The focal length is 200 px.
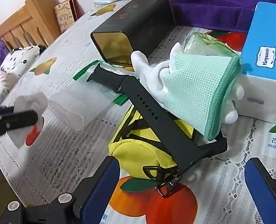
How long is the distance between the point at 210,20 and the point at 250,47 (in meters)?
0.15

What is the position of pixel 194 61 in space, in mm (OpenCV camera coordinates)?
(44, -40, 146)

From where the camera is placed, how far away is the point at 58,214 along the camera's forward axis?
0.225ft

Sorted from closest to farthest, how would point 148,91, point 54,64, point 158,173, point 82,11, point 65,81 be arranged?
1. point 158,173
2. point 148,91
3. point 65,81
4. point 54,64
5. point 82,11

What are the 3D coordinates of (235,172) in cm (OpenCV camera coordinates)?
(7.9, 5.2, 14.1)

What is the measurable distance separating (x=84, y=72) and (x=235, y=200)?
0.948ft

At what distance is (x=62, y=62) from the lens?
0.39m

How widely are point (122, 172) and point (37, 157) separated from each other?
0.463ft

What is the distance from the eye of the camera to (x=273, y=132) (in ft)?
0.47

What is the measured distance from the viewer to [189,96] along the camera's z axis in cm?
14.8

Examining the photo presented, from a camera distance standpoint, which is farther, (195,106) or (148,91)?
(148,91)

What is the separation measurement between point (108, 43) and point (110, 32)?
0.079ft

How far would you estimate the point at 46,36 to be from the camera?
3.215 feet

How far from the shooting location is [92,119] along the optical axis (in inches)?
9.61

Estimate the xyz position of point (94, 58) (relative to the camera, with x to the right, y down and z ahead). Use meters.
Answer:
(-0.083, -0.096, 0.345)

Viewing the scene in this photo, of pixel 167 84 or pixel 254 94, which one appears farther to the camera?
pixel 167 84

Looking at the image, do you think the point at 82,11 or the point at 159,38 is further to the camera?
the point at 82,11

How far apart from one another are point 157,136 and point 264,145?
9.6cm

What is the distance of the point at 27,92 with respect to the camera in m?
0.38

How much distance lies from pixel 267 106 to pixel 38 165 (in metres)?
0.28

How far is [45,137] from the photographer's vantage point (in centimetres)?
26.3

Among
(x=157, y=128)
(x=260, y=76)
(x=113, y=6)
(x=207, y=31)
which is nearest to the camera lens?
(x=260, y=76)

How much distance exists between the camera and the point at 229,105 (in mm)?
134
